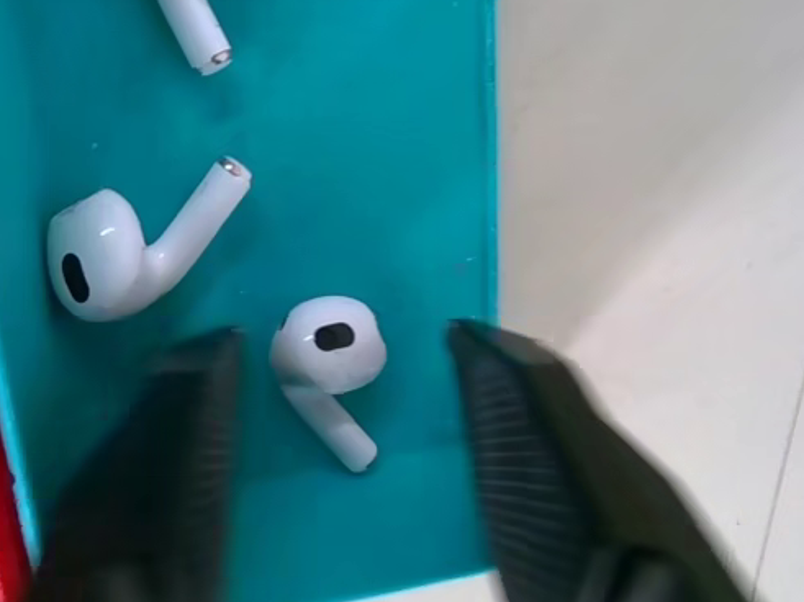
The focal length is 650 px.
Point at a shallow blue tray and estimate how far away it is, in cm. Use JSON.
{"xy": [356, 102], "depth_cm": 10.2}
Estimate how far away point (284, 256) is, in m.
0.106
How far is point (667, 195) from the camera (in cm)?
12.3
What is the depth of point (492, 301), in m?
0.117
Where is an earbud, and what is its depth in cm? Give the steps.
Pixel: (326, 350)
Edge pixels: (319, 437), (334, 297)
Span in the image = sqrt((334 - 319)^2 + (437 - 297)^2) = 141 px
Actual span: about 2.3 cm
Depth = focal length * actual span / span in the image = 650 * 2.3 / 141 = 10.6 cm
